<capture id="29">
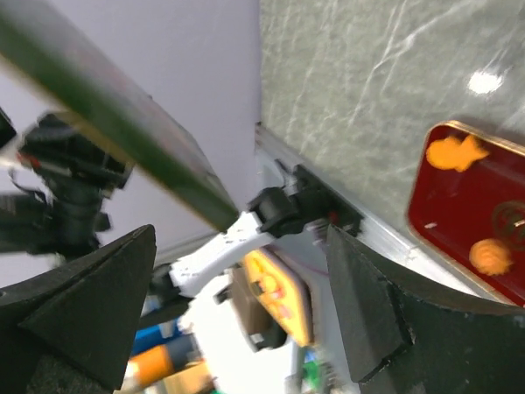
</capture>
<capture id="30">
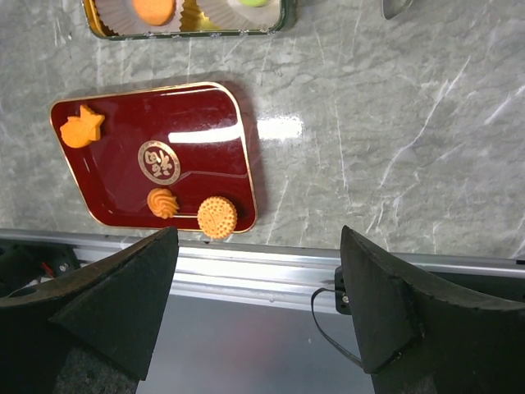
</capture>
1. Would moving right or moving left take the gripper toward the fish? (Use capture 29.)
Right
